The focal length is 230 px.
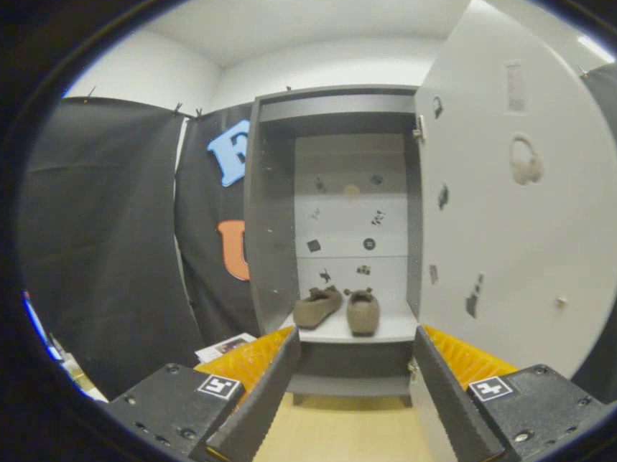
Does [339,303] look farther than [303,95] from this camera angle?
Yes

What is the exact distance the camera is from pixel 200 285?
109.0 centimetres

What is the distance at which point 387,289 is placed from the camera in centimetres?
68.7

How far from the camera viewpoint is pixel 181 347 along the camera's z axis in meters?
0.957

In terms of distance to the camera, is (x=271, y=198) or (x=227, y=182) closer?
(x=271, y=198)

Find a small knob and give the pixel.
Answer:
[562,303]

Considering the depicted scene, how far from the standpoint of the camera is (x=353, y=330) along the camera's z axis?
1.516 ft

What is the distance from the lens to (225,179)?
1.102m

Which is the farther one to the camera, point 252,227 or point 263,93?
point 263,93

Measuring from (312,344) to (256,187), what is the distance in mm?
656

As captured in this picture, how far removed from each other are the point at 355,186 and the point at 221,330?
3.405 feet

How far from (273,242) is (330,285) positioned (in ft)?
0.870

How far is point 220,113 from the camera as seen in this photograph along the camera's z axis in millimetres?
1171

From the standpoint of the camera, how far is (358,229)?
711 millimetres

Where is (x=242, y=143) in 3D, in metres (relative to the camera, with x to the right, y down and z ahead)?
(-0.368, -0.520, 1.107)

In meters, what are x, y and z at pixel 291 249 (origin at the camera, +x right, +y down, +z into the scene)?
(-0.055, 0.064, 0.719)

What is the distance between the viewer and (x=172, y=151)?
41.88 inches

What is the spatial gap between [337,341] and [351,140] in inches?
27.08

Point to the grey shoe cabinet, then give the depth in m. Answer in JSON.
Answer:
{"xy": [269, 215], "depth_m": 0.585}
